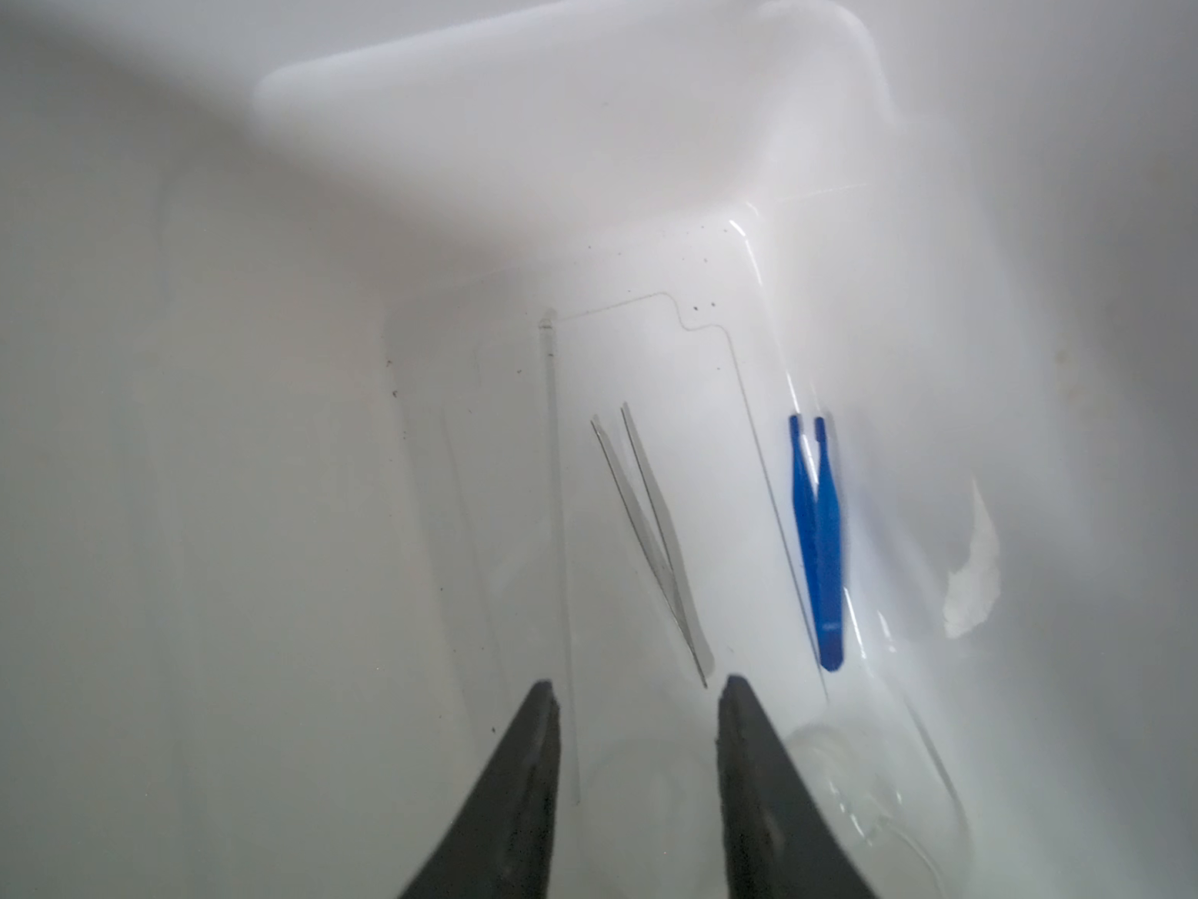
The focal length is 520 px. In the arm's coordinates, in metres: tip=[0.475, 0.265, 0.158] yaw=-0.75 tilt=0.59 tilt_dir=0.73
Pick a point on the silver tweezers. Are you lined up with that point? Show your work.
Silver tweezers: pixel (668, 569)
Where the gripper would land: (603, 579)
Offset right in the image ≈ 0.029 m
Offset up in the image ≈ 0.004 m
Image right, in the arm's axes = (cos(yaw), sin(yaw)) = (cos(-0.75), sin(-0.75)) = (0.732, -0.682)
Image up, in the arm's axes = (-sin(yaw), cos(yaw)) = (0.682, 0.732)
Move = offset right × image right + offset up × image up = 0.029 × (0.732, -0.682) + 0.004 × (0.682, 0.732) = (0.024, -0.017) m
Goal = tip + move = (0.475, 0.265) + (0.024, -0.017) = (0.499, 0.248) m
Distance to move = √(0.024² + (-0.017)²) = 0.029 m
Lined up (within 0.02 m)? 0.029 ≥ 0.02, so no
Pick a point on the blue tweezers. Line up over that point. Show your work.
Blue tweezers: pixel (816, 509)
Where the gripper would land: (603, 579)
Offset right in the image ≈ 0.094 m
Offset up in the image ≈ 0.029 m
Image right, in the arm's axes = (cos(yaw), sin(yaw)) = (cos(-0.75), sin(-0.75)) = (0.732, -0.682)
Image up, in the arm's axes = (-sin(yaw), cos(yaw)) = (0.682, 0.732)
Move = offset right × image right + offset up × image up = 0.094 × (0.732, -0.682) + 0.029 × (0.682, 0.732) = (0.089, -0.043) m
Goal = tip + move = (0.475, 0.265) + (0.089, -0.043) = (0.564, 0.222) m
Distance to move = √(0.089² + (-0.043)²) = 0.099 m
Lined up before moving (within 0.02 m)? 0.099 ≥ 0.02, so no
